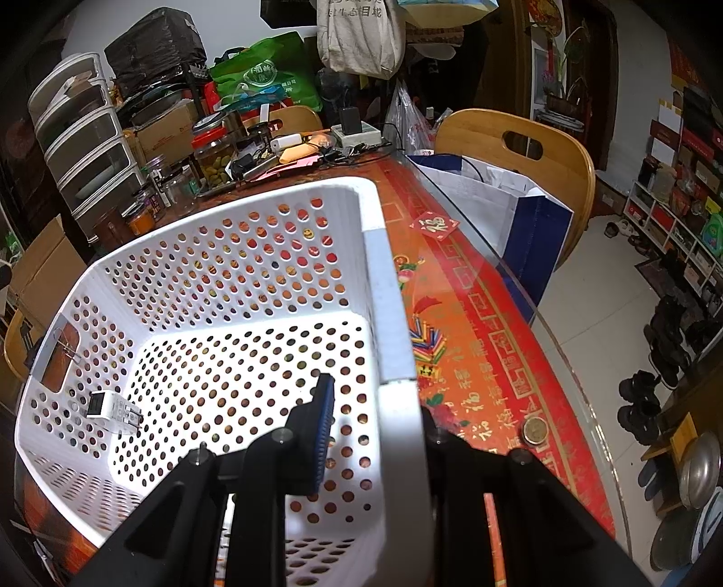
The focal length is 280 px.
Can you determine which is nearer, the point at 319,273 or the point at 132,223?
the point at 319,273

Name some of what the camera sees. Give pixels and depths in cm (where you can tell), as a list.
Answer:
- coin (534,430): 15.8 cm
- paper clip (65,346)
- paper bag (496,193): 40.0 cm
- power strip (357,132): 56.8 cm

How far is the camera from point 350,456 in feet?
0.537

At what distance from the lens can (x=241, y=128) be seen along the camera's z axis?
55.1 centimetres

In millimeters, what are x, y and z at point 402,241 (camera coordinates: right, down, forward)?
(53, -80, 321)

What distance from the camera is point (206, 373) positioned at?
22.4 cm

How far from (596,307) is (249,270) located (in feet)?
5.240

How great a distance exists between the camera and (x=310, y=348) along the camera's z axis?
0.223m

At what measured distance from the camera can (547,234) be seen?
398 millimetres

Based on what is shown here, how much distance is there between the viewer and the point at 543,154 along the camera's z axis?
38.2 centimetres

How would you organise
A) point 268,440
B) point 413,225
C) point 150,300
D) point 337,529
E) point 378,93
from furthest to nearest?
point 378,93, point 413,225, point 150,300, point 337,529, point 268,440

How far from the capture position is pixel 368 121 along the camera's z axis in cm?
82.1

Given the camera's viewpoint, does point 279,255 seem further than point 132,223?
No

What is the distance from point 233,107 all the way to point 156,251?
0.982 m

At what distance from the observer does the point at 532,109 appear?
1.294 metres

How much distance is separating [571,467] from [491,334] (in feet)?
0.448

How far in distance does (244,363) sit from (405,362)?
0.187 meters

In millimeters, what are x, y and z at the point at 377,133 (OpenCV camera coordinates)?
(47, -417, 564)
